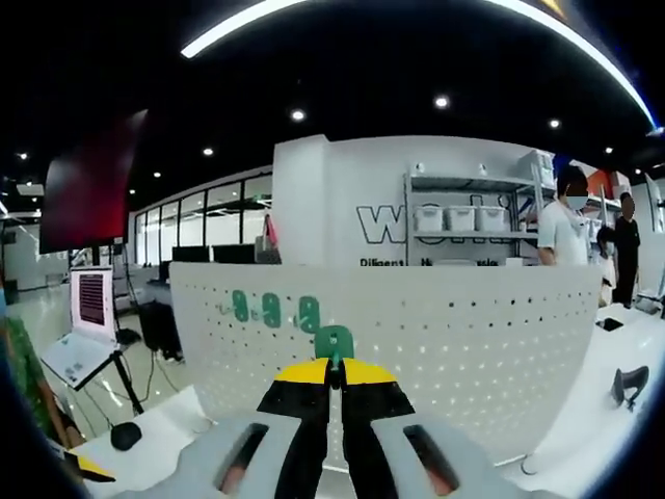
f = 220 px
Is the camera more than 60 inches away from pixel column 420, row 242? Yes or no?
yes
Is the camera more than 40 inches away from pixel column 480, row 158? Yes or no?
yes
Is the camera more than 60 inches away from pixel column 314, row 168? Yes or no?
yes
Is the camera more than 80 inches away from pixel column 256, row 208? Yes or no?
yes
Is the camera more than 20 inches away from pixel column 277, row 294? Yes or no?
no
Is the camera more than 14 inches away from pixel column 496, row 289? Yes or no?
no
